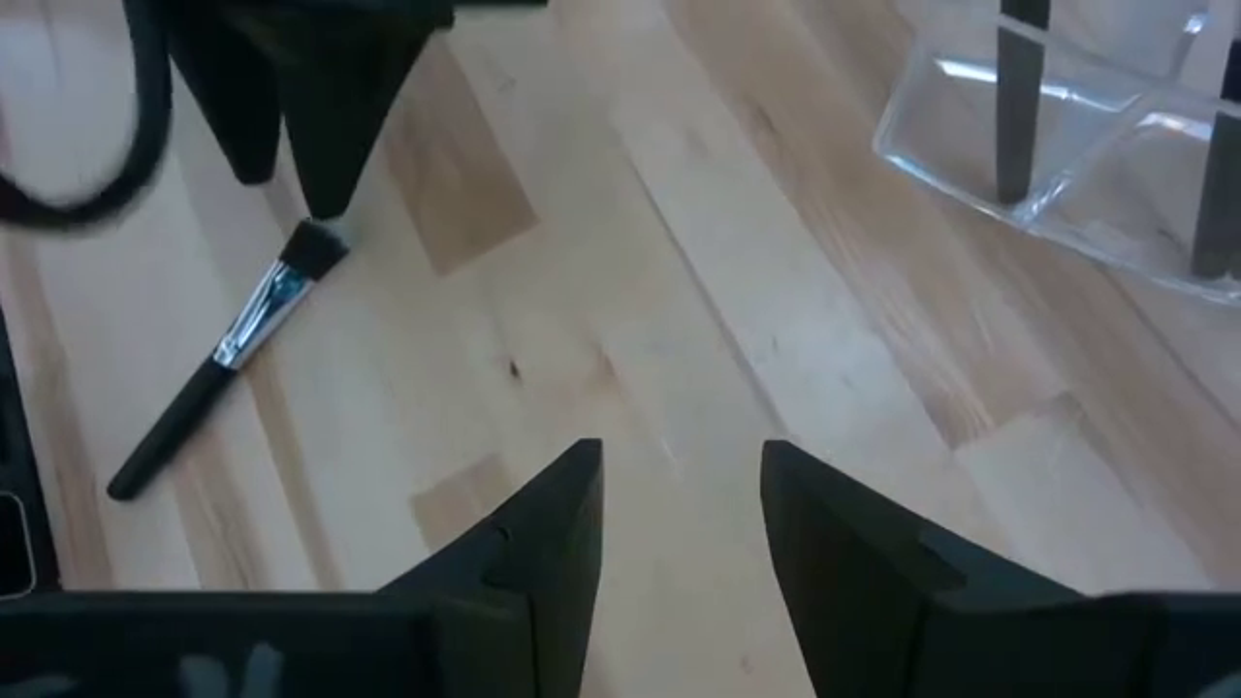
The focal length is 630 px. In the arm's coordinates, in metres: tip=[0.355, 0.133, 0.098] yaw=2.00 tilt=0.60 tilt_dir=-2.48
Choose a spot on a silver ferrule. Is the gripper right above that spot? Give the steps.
Silver ferrule: pixel (282, 289)
Going straight down, the gripper lands at: (705, 478)
Error right in the picture ≈ -0.170 m
Error up in the picture ≈ 0.076 m
Picture right, in the arm's axes = (cos(yaw), sin(yaw)) = (cos(2.00), sin(2.00)) = (-0.416, 0.909)
Picture up, in the arm's axes = (-sin(yaw), cos(yaw)) = (-0.909, -0.416)
Move = error right × picture right + error up × picture up = -0.170 × (-0.416, 0.909) + 0.076 × (-0.909, -0.416) = (0.002, -0.186) m
Goal = tip + move = (0.355, 0.133) + (0.002, -0.186) = (0.357, -0.053) m
Length of the move = √(0.002² + (-0.186)²) = 0.186 m
Lined up (within 0.02 m)? 0.186 ≥ 0.02, so no
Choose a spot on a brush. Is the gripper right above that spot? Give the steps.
Brush: pixel (313, 253)
Going straight down, the gripper lands at: (705, 478)
Error right in the picture ≈ -0.155 m
Error up in the picture ≈ 0.089 m
Picture right, in the arm's axes = (cos(yaw), sin(yaw)) = (cos(2.00), sin(2.00)) = (-0.416, 0.909)
Picture up, in the arm's axes = (-sin(yaw), cos(yaw)) = (-0.909, -0.416)
Move = error right × picture right + error up × picture up = -0.155 × (-0.416, 0.909) + 0.089 × (-0.909, -0.416) = (-0.016, -0.178) m
Goal = tip + move = (0.355, 0.133) + (-0.016, -0.178) = (0.339, -0.045) m
Length of the move = √((-0.016)² + (-0.178)²) = 0.179 m
Lined up (within 0.02 m)? 0.179 ≥ 0.02, so no
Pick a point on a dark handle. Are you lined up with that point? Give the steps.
Dark handle: pixel (179, 423)
Going straight down, the gripper lands at: (705, 478)
Error right in the picture ≈ -0.207 m
Error up in the picture ≈ 0.021 m
Picture right, in the arm's axes = (cos(yaw), sin(yaw)) = (cos(2.00), sin(2.00)) = (-0.416, 0.909)
Picture up, in the arm's axes = (-sin(yaw), cos(yaw)) = (-0.909, -0.416)
Move = error right × picture right + error up × picture up = -0.207 × (-0.416, 0.909) + 0.021 × (-0.909, -0.416) = (0.067, -0.197) m
Goal = tip + move = (0.355, 0.133) + (0.067, -0.197) = (0.422, -0.064) m
Length of the move = √(0.067² + (-0.197)²) = 0.208 m
Lined up (within 0.02 m)? 0.208 ≥ 0.02, so no
